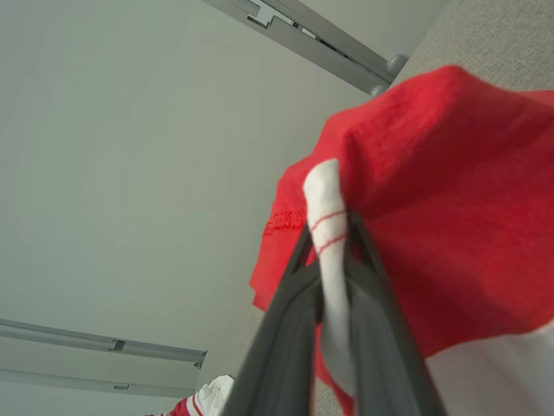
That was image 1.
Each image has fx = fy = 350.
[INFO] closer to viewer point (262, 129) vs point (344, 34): point (344, 34)
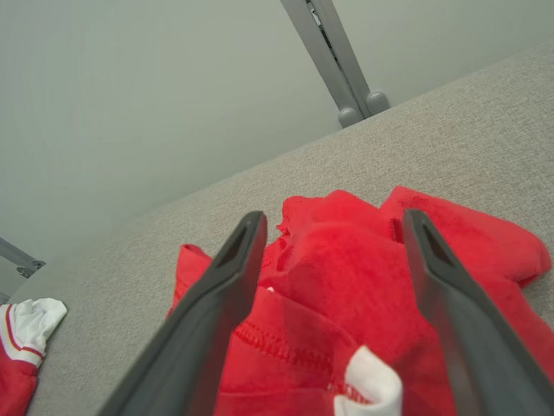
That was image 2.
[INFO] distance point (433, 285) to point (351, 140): 10.5 inches
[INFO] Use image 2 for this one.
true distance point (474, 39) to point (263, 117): 14.8 inches
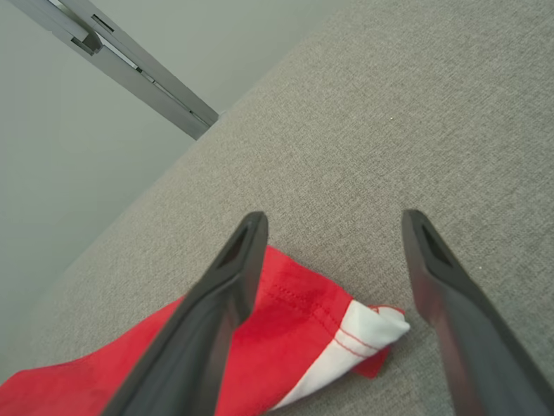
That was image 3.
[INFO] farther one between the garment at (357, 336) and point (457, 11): point (457, 11)
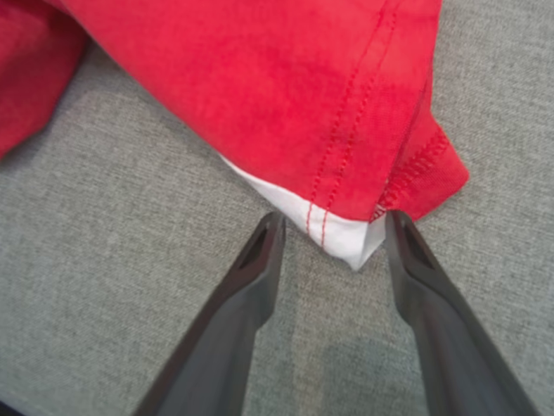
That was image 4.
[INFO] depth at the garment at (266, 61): 3.5 inches
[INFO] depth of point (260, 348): 4.1 inches
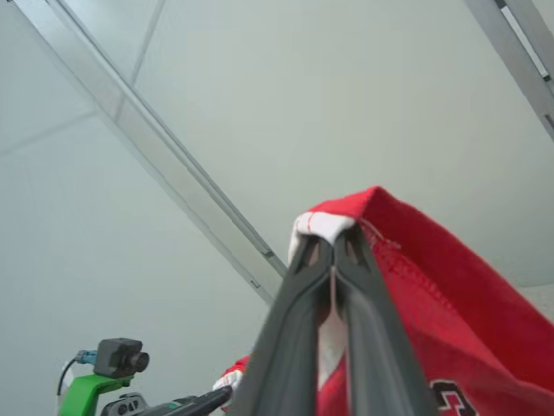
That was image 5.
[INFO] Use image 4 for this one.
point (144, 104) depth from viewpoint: 4.9 inches
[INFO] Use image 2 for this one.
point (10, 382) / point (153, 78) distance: 17.9 inches
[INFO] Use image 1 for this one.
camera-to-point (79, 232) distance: 29.1 inches
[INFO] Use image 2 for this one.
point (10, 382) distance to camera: 12.8 inches
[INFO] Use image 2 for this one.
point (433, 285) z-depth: 3.1 inches
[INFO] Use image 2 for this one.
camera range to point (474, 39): 19.9 inches
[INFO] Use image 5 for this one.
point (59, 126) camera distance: 39.2 inches
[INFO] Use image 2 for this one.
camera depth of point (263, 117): 24.7 inches
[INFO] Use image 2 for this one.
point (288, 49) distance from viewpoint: 21.5 inches
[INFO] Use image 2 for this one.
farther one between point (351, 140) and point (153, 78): point (153, 78)
